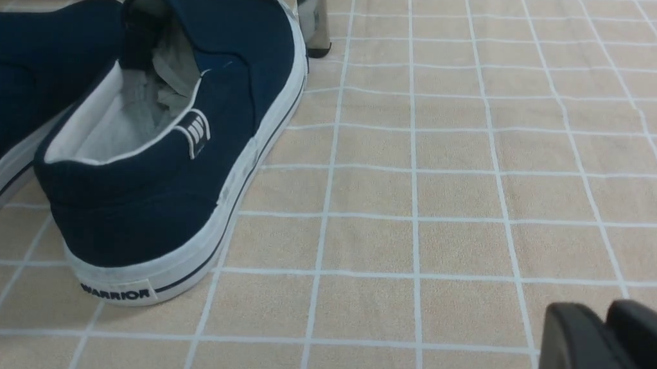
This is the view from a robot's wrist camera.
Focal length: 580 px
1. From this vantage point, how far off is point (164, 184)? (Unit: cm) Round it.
25 centimeters.
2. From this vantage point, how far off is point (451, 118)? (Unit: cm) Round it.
37 centimeters.
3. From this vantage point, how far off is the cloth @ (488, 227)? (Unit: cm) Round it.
30 centimeters.
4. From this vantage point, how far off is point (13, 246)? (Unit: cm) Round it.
30 centimeters.
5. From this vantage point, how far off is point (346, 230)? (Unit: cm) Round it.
30 centimeters.
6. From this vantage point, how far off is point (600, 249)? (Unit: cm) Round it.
28 centimeters.
